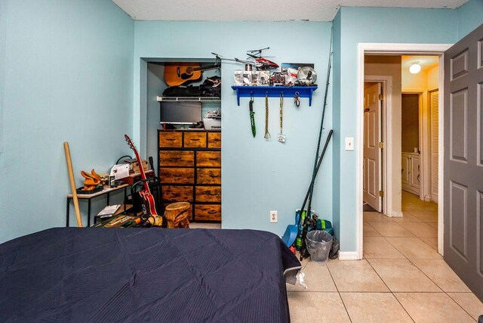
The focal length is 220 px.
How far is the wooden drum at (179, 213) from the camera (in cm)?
229.7
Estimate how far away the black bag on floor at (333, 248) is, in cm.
217.3
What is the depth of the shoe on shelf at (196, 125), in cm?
303.3
